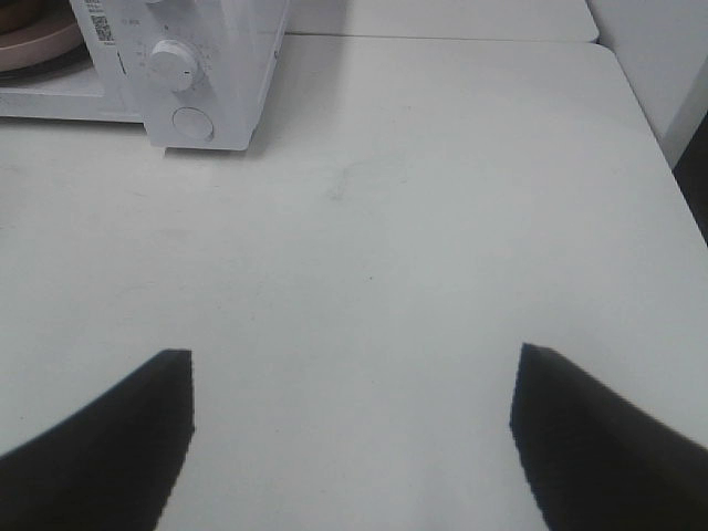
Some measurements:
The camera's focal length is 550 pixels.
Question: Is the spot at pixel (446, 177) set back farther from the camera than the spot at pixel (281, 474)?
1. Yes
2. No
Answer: 1

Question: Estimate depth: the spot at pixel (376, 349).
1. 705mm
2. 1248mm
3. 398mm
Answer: 3

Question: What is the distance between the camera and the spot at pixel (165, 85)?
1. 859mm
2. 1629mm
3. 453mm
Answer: 3

